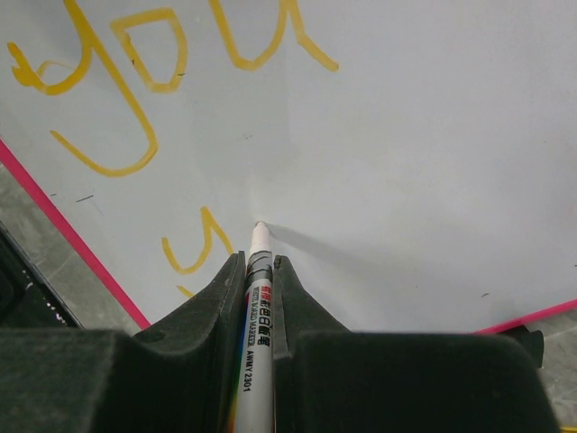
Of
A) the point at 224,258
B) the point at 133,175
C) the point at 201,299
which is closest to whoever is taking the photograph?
the point at 201,299

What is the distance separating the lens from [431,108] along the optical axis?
0.169m

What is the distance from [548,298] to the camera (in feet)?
0.777

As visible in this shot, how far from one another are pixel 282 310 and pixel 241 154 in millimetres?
95

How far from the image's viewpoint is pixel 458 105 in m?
0.170

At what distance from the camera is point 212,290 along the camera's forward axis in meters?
0.105

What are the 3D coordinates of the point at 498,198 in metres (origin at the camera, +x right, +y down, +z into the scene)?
(0.104, -0.009, 0.197)

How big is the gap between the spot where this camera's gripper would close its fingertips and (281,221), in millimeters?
45

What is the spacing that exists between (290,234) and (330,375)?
16.3 cm

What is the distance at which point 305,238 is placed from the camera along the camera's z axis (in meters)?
0.197

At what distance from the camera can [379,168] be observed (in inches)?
7.13

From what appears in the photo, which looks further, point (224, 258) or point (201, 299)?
point (224, 258)

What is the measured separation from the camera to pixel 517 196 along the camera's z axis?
198mm

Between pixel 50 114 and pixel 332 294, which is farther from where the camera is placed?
pixel 332 294

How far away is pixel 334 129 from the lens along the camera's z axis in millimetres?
169

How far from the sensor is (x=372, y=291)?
22.0 cm

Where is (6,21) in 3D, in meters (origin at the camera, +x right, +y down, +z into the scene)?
(-0.100, -0.069, 0.134)

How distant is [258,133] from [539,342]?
0.204 meters

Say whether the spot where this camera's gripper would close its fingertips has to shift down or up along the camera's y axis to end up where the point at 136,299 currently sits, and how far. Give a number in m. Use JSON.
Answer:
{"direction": "down", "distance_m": 0.026}

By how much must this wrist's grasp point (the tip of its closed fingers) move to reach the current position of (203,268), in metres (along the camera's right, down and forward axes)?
(-0.033, 0.009, 0.051)

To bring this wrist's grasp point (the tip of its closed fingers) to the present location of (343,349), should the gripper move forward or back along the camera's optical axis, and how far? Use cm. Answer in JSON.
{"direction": "back", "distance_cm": 11.5}

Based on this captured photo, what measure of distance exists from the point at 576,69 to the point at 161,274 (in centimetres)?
21.0

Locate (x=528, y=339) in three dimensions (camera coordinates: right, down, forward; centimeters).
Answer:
(14.0, 7.2, 23.1)

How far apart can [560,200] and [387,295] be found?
0.328 ft

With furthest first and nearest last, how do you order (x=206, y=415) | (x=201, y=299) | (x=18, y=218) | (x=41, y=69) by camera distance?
(x=18, y=218) → (x=41, y=69) → (x=201, y=299) → (x=206, y=415)

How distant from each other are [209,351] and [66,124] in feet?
0.433

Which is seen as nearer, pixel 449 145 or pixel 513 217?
pixel 449 145
